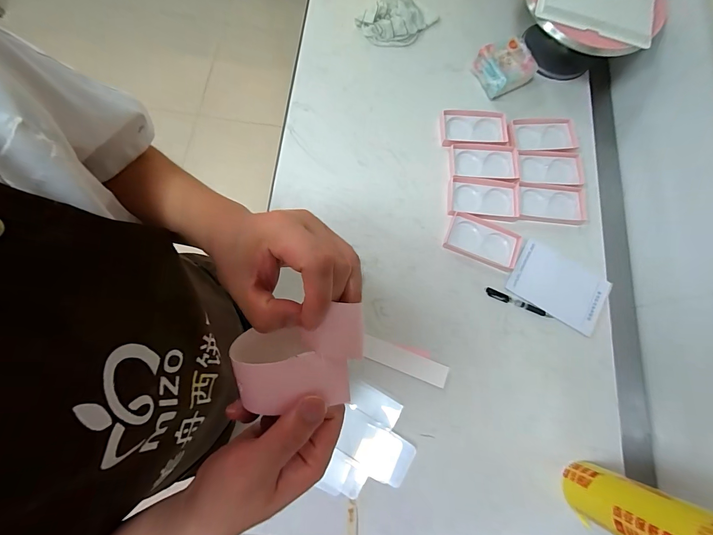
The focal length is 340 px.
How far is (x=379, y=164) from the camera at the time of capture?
0.759 metres

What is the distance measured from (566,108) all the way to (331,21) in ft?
2.058

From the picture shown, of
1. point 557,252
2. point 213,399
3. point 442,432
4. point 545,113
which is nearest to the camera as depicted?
point 213,399

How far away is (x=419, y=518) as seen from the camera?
575 mm

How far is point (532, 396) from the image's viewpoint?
0.635 meters

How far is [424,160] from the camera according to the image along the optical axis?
754mm

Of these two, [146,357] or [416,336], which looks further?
[416,336]

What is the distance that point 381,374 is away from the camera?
24.21 inches

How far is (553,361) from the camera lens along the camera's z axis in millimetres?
658

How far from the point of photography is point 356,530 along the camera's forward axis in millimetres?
558

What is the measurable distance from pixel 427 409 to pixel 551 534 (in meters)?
0.287

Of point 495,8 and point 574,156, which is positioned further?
point 495,8

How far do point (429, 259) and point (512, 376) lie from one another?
0.271 meters

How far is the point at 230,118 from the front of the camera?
1873 millimetres

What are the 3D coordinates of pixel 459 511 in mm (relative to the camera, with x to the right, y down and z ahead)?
(178, 420, 583)

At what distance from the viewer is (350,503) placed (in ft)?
1.866

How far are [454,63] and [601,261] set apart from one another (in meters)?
0.568

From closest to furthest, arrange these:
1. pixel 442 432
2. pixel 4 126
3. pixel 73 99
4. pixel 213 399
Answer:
pixel 4 126
pixel 73 99
pixel 213 399
pixel 442 432

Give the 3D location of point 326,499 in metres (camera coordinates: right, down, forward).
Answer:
(-0.051, 0.388, 0.564)

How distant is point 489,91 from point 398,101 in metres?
0.210

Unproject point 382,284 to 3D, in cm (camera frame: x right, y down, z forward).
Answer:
(5.1, 3.2, 65.9)

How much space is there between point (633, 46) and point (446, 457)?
2.912 ft

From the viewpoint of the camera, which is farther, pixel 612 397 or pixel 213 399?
pixel 612 397
